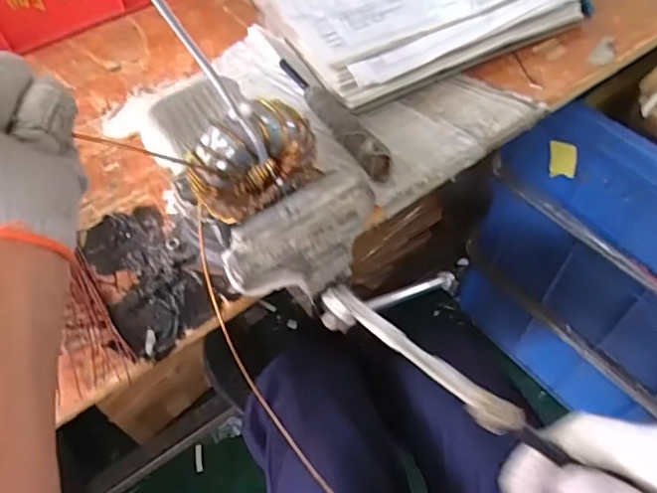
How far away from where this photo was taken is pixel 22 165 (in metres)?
0.249

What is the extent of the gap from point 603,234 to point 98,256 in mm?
666

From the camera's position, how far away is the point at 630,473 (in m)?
0.263

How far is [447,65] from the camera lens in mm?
587

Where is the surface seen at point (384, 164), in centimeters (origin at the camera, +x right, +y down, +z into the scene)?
(5.0, -7.4, 50.8)

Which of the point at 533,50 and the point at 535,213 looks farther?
the point at 535,213

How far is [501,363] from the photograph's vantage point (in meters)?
1.203

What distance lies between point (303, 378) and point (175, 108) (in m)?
0.282

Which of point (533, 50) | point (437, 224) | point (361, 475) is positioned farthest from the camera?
point (437, 224)

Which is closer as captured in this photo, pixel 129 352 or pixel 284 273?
pixel 284 273

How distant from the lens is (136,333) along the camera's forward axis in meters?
0.456

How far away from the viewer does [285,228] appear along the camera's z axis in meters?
0.354

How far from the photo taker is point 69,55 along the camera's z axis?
2.102 ft

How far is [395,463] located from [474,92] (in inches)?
14.95

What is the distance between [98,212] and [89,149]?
80 millimetres

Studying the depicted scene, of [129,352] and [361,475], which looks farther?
[361,475]

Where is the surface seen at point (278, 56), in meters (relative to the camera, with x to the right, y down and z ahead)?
(-0.055, -0.209, 0.622)

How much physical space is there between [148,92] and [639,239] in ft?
2.121

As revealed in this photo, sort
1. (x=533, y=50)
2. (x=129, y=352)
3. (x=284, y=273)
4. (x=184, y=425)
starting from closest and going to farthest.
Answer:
(x=284, y=273) < (x=129, y=352) < (x=533, y=50) < (x=184, y=425)

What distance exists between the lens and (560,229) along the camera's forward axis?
2.799ft

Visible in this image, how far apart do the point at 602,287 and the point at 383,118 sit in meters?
0.511

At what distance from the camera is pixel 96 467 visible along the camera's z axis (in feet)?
3.722

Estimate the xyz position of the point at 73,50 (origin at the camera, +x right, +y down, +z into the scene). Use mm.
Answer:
(-291, -224, 645)
